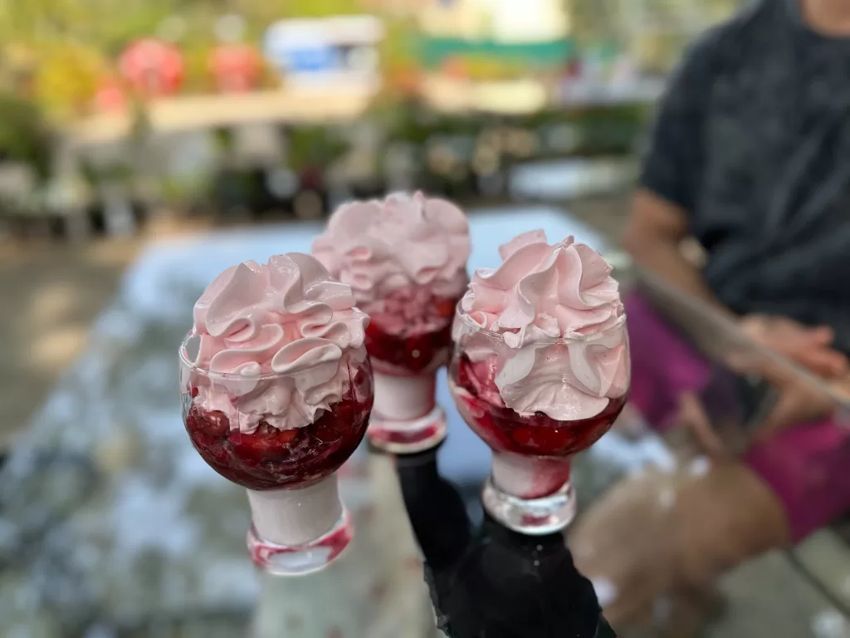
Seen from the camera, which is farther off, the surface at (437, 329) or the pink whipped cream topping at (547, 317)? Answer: The surface at (437, 329)
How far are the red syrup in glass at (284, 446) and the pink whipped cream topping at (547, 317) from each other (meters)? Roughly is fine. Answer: 0.12 meters
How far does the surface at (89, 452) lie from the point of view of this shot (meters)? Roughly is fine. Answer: 0.58 meters
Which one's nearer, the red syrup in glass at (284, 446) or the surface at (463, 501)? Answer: The red syrup in glass at (284, 446)
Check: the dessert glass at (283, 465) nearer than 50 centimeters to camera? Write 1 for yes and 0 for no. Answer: 1
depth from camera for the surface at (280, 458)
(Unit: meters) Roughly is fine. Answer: 0.38 meters
